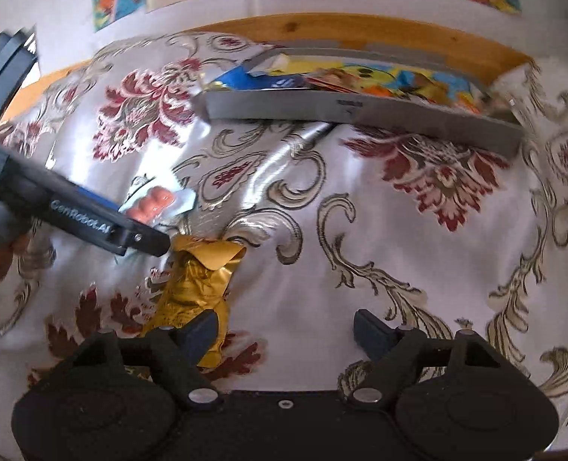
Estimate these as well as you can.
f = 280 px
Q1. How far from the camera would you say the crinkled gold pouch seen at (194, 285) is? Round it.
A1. 16 centimetres

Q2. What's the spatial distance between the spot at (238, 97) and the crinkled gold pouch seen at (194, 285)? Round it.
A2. 22 centimetres

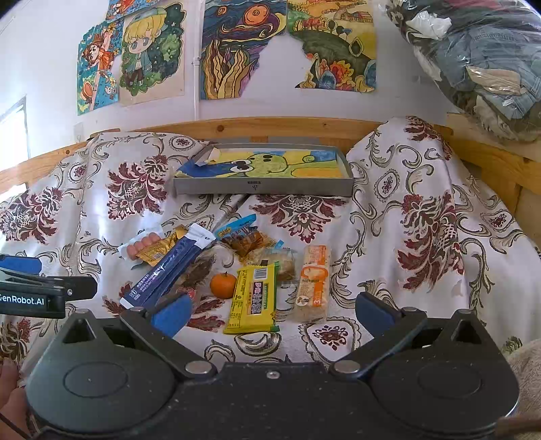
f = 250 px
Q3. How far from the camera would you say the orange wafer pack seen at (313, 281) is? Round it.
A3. 28 centimetres

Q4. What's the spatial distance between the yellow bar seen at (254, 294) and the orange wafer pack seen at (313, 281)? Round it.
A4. 7 centimetres

